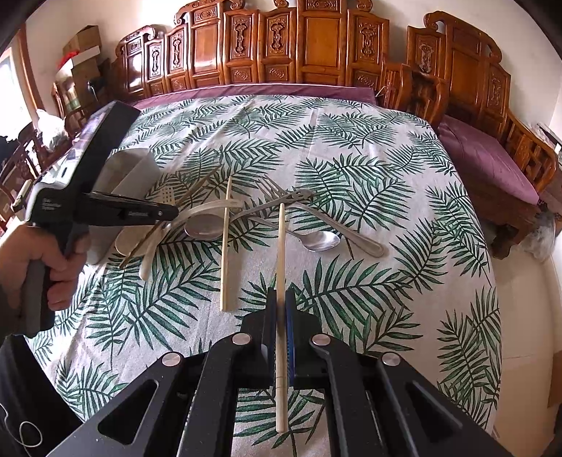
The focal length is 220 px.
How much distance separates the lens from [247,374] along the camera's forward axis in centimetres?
6.4

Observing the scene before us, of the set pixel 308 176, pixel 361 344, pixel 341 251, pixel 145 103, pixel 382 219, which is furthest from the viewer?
pixel 145 103

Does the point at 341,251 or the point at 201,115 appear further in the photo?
the point at 201,115

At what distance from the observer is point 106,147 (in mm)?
123

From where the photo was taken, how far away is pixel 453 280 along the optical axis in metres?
0.198

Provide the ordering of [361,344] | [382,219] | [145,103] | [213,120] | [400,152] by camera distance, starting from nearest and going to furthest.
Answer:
[361,344], [382,219], [400,152], [213,120], [145,103]

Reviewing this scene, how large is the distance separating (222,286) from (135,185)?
0.727 ft

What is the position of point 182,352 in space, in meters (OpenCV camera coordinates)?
(-0.092, 0.114, 0.170)

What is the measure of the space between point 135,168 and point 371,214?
13.41 inches

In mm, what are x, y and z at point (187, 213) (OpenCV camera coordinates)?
(-110, -19, 250)

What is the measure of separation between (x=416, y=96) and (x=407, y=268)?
796 mm

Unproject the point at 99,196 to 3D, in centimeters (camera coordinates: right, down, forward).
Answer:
(-13.5, -2.6, 12.6)

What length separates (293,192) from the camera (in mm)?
287

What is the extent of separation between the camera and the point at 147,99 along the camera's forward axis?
1.225m

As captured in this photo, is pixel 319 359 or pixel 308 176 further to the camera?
pixel 308 176

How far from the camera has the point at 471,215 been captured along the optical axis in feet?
0.851

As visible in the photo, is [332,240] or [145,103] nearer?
[332,240]

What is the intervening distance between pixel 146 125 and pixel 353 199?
0.620 m

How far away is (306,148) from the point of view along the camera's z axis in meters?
0.364

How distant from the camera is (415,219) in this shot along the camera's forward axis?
0.256 metres

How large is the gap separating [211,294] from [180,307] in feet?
0.119

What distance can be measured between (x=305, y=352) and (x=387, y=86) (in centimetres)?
103.6

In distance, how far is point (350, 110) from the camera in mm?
481
